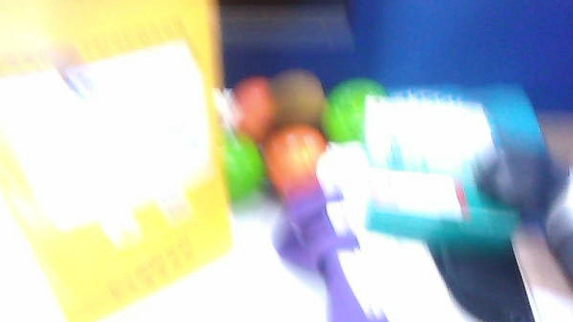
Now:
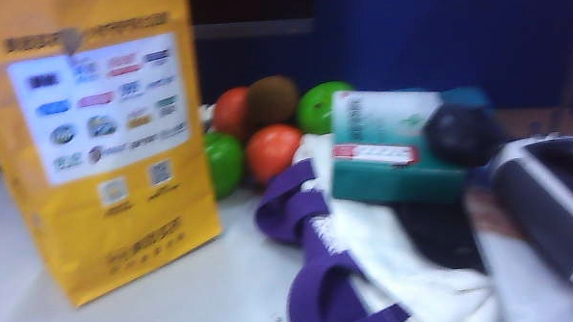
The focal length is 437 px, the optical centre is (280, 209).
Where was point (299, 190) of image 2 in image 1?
[322, 213]
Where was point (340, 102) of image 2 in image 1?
[374, 111]
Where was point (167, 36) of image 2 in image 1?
[181, 45]
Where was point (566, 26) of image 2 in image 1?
out of view
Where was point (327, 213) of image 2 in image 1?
[355, 249]
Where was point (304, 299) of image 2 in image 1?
out of view
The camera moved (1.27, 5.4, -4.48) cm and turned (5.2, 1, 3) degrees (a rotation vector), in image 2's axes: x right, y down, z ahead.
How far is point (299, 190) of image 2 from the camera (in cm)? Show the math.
Same point in image 1: (322, 213)
Lens distortion: small
Corrected for the turn = (322, 213) rotated by (-5.2, -1, -3) degrees = (316, 251)
Shift in y = 251 - 190 = 61 px
Pixels from centre = 251 - 209 = 42 px
Depth = (focal length × move down - pixels from centre × move ahead) / shift = (437 × 5.4 - 42 × (-4.48)) / 61 = (2359.8 - (-188.16)) / 61 = 2547.96 / 61 = 41.8 cm
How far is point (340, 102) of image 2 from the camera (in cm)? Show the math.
Same point in image 1: (374, 111)
Lens distortion: small
Corrected for the turn = (374, 111) rotated by (-5.2, -1, -3) degrees = (360, 148)
Shift in y = 148 - 102 = 46 px
Pixels from centre = 148 - 209 = -61 px
Depth = (focal length × move down - pixels from centre × move ahead) / shift = (437 × 5.4 - (-61) × (-4.48)) / 46 = (2359.8 - 273.28) / 46 = 2086.52 / 46 = 45.4 cm
